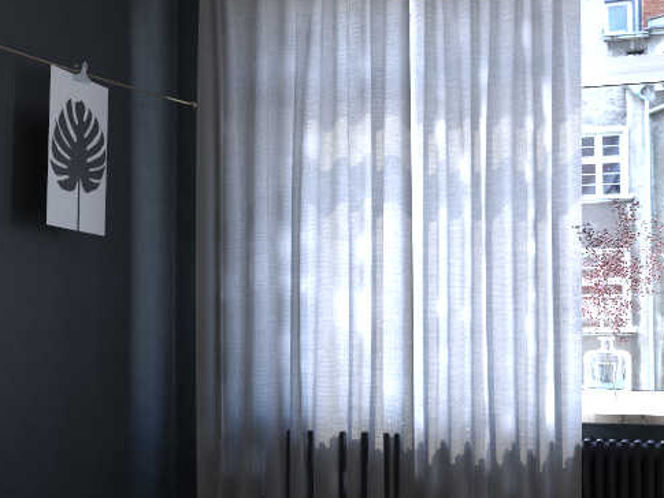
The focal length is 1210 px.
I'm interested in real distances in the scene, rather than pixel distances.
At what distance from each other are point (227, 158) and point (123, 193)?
0.49m

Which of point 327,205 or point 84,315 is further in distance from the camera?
point 327,205

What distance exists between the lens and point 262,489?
502 centimetres

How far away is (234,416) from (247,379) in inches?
7.1

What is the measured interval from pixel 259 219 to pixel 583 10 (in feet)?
5.21

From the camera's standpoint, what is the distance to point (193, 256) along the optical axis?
17.5 ft

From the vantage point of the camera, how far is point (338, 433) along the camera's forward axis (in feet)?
16.2

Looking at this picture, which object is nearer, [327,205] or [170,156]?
[327,205]

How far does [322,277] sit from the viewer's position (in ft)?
16.2

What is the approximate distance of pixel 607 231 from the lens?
14.9 ft

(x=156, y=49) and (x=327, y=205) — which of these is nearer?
(x=327, y=205)

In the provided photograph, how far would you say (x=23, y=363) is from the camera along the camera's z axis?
4.25m

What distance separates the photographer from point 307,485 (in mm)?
4956

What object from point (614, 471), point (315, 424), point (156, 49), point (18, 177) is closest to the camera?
point (18, 177)

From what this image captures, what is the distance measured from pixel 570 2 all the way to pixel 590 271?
1.03 meters

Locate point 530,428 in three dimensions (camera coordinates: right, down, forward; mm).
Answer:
(754, 686, 4627)

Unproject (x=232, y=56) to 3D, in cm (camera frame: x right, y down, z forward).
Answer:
(-43, -82, 520)

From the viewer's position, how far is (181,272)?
5.36 meters

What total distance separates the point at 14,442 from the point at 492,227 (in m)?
1.95

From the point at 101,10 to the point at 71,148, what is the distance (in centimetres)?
74

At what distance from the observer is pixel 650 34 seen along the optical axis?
4973 mm

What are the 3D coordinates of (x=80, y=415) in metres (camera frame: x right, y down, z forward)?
(-0.96, 0.64, 4.59)

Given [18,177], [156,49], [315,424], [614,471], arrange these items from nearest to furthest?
[18,177]
[614,471]
[315,424]
[156,49]
